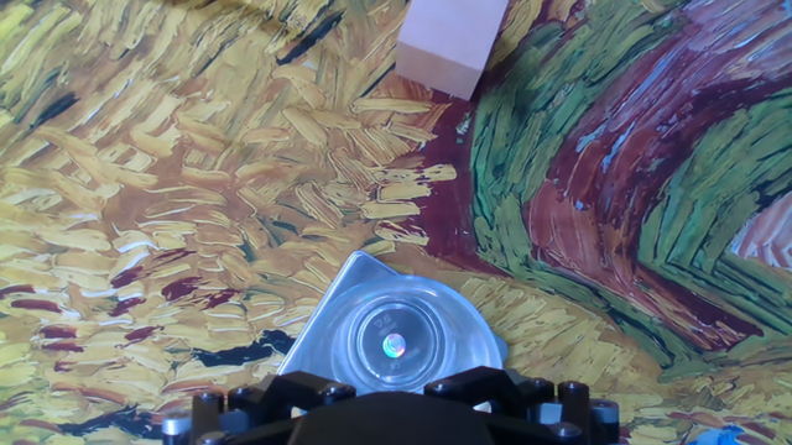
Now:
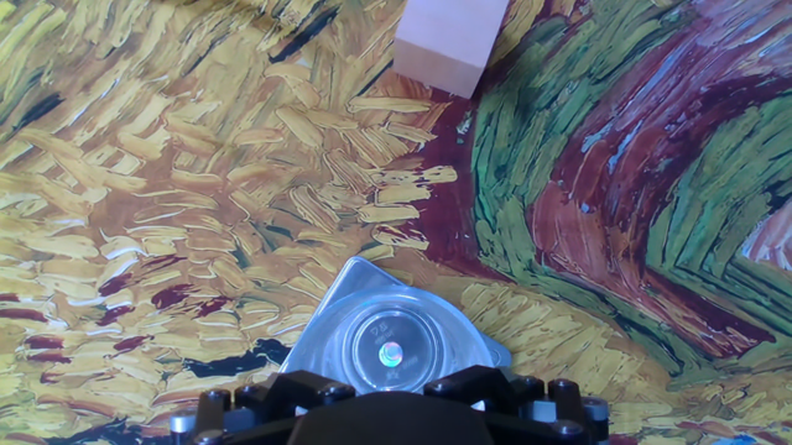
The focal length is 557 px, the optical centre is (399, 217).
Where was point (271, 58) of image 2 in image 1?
[278, 60]
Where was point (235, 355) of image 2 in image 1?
[242, 345]
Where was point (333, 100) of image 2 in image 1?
[337, 101]
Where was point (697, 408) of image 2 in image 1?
[687, 399]
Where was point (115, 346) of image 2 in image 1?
[126, 336]
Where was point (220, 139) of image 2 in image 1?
[229, 137]
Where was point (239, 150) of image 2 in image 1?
[247, 148]
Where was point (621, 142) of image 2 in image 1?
[615, 143]
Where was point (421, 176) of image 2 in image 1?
[422, 174]
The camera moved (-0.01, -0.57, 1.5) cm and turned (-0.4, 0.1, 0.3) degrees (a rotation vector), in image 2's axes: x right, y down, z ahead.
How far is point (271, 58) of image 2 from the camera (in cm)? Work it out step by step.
Same point in image 1: (278, 60)
Lens distortion: small
Without the rotation = (278, 60) rotated by (0.4, -0.1, -0.3) degrees = (276, 56)
Shift in x = 276 - 271 = 5 px, too small to triangulate
Depth ~ 39.9 cm
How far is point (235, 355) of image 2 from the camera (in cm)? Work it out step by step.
Same point in image 1: (242, 345)
Lens distortion: small
Without the rotation = (242, 345) rotated by (0.4, -0.1, -0.3) degrees = (242, 342)
Shift in y = 342 - 355 = -13 px
Pixels from centre = 342 - 217 = 125 px
Depth = (focal length * move down - pixels from centre * move ahead) / shift = (557 * (-0.57) - 125 * 1.5) / (-13) = (-317.49 - 187.5) / (-13) = -504.99 / (-13) = 38.8 cm
